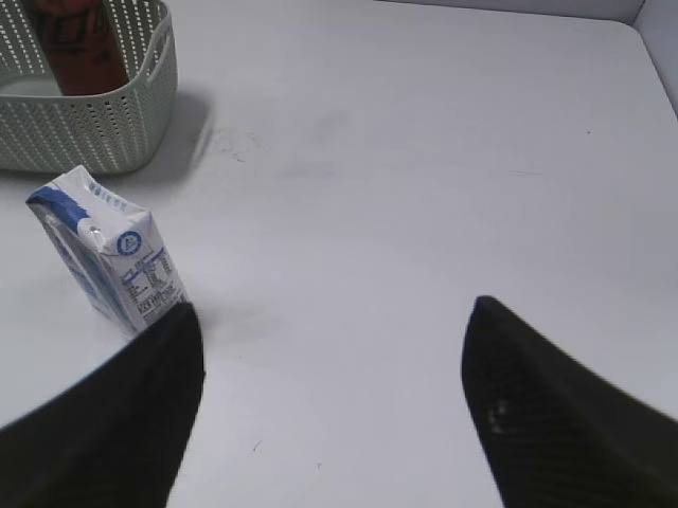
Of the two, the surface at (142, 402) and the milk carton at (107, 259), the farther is the milk carton at (107, 259).
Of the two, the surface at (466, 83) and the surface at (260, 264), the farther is the surface at (466, 83).
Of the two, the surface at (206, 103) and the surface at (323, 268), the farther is the surface at (206, 103).
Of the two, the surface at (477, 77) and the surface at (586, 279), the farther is the surface at (477, 77).
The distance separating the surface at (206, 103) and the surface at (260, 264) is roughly 7.9 inches.
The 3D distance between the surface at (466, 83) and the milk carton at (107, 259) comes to 16.0 inches.
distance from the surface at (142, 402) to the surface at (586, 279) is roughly 14.9 inches
